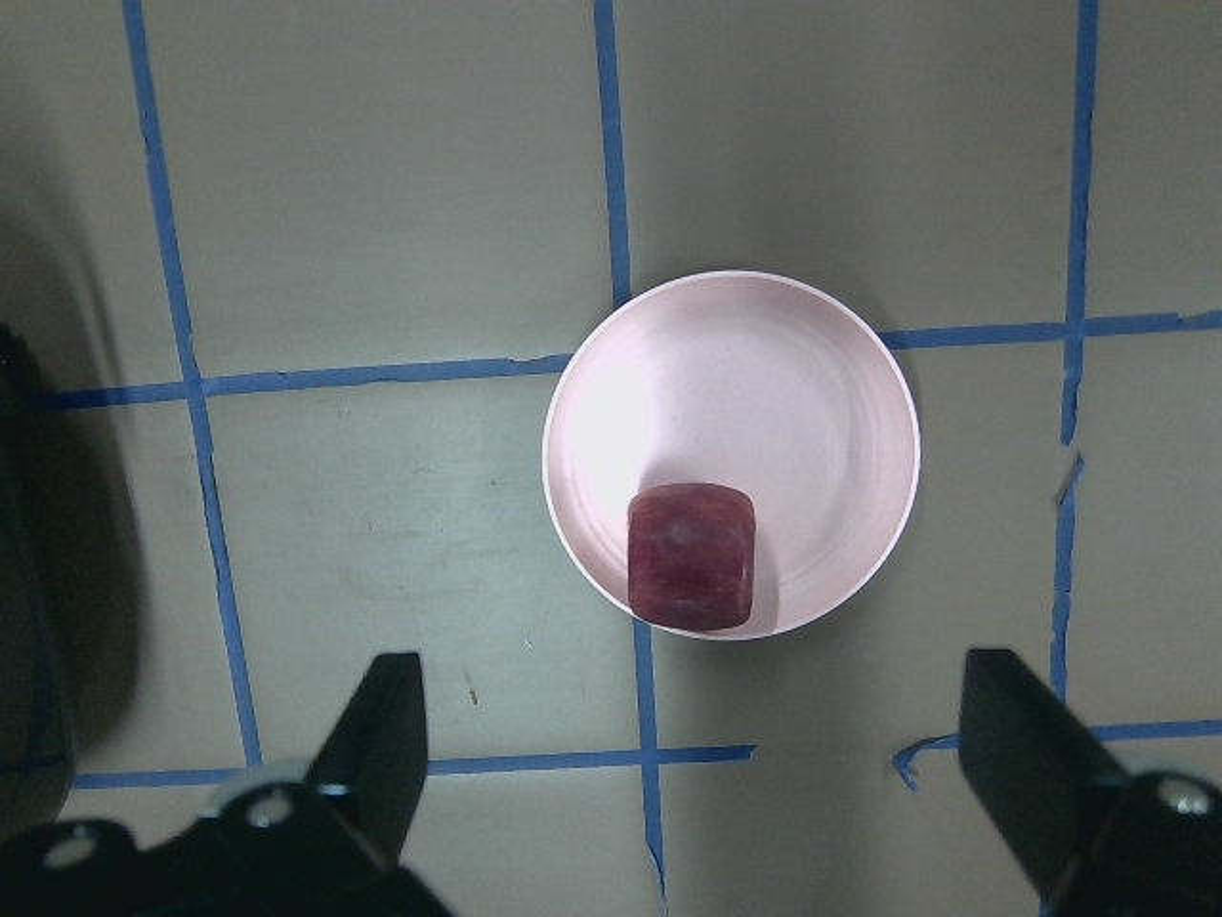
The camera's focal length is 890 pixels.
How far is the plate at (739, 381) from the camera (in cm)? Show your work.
Physical size ~ 19.5 cm
Edges: (543, 455), (919, 455)
Size in pixels = 919 - 543 = 376 px
Distance = focal length * physical size / size in pixels = 890 * 19.5 / 376 = 46.2 cm
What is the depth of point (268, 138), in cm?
46.1
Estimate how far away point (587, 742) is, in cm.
53.2
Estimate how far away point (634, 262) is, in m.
0.471
